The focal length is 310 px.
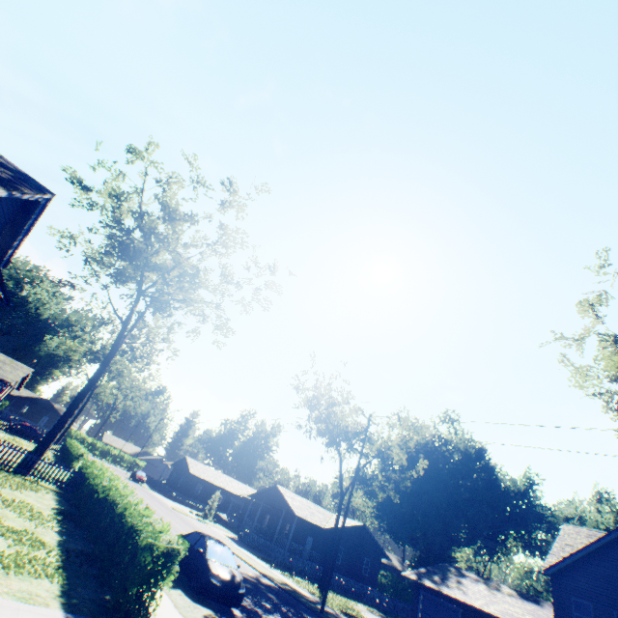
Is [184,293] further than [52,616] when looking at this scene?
Yes

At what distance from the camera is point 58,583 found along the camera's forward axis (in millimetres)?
8016

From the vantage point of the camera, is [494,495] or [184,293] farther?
[494,495]

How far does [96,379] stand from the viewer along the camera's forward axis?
22.1 m

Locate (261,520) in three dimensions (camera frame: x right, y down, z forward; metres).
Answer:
(-6.98, 30.93, 45.09)

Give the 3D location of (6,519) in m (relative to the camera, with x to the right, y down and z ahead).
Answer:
(-10.52, 7.30, 10.73)

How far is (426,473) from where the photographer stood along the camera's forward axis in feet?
168

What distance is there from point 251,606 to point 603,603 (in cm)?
2178

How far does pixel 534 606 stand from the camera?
22703 millimetres

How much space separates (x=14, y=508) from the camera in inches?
475

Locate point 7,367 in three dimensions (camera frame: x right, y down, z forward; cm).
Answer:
(-3107, 601, 3181)

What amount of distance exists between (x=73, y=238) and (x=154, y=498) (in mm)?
32878

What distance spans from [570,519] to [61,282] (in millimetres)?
98806

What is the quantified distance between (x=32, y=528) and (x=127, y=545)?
5.13 metres

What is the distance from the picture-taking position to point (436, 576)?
26.5 m

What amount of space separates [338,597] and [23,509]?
26.2 m

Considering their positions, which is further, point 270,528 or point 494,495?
point 494,495

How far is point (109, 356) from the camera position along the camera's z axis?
22.9 meters

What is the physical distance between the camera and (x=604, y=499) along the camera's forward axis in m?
50.9

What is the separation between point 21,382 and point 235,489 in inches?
1539

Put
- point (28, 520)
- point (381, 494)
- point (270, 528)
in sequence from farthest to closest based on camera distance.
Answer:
point (270, 528) > point (381, 494) > point (28, 520)

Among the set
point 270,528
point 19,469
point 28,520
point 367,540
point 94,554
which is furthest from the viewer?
point 270,528

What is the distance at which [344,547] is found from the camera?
36.7 meters
